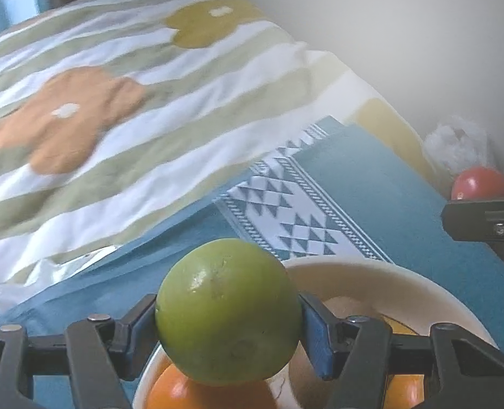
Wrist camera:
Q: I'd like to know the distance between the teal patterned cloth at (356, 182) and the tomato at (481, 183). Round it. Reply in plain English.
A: Straight-line distance, the teal patterned cloth at (356, 182) to the tomato at (481, 183): 0.14 metres.
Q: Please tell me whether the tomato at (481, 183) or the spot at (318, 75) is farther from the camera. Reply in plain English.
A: Of the tomato at (481, 183) and the spot at (318, 75), the one with the larger depth is the spot at (318, 75).
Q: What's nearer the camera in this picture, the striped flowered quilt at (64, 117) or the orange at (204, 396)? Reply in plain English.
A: Of the striped flowered quilt at (64, 117) and the orange at (204, 396), nearest the camera position is the orange.
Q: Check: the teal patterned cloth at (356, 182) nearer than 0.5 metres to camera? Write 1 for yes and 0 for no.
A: 1
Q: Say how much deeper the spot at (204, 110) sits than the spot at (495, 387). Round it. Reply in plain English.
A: The difference in camera distance, the spot at (204, 110) minus the spot at (495, 387), is 0.58 metres.
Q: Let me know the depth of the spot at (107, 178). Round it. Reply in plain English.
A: The range from the camera to the spot at (107, 178) is 0.58 metres.
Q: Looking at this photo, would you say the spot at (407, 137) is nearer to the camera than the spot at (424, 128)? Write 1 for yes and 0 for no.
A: 1
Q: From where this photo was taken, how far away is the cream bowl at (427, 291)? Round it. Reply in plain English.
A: Along the camera's viewing axis, the cream bowl at (427, 291) is 0.21 metres out.
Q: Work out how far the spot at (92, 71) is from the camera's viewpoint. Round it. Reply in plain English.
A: The estimated depth of the spot at (92, 71) from the camera is 0.73 metres.
